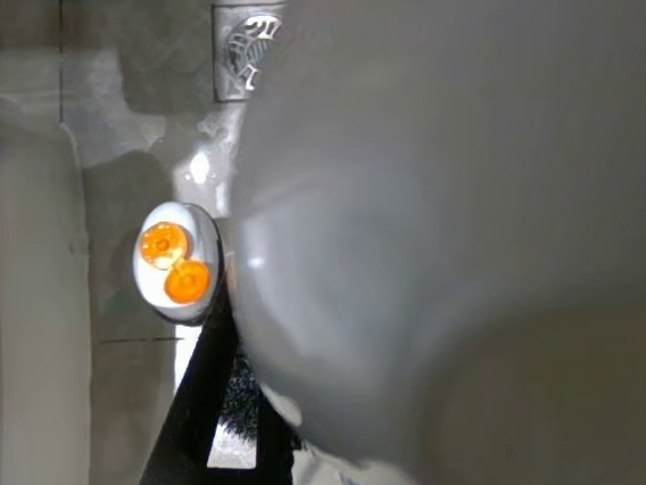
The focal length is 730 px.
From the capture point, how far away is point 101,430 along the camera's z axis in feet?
2.32

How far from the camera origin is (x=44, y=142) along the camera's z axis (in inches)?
28.84

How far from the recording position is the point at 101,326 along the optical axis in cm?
72.6

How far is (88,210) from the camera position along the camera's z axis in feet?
2.44

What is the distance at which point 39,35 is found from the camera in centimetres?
77.4

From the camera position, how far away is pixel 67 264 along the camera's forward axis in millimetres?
687

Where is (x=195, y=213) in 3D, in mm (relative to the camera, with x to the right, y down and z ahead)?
(-90, -20, 507)

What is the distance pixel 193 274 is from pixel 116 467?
33.5 cm

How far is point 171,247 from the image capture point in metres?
0.47

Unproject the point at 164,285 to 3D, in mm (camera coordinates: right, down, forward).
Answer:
(-103, 27, 466)

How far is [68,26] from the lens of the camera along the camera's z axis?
2.546 feet

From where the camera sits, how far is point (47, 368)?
24.22 inches

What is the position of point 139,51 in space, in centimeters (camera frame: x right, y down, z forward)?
(-19.4, -20.0, 77.2)

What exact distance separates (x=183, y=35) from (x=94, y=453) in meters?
0.44
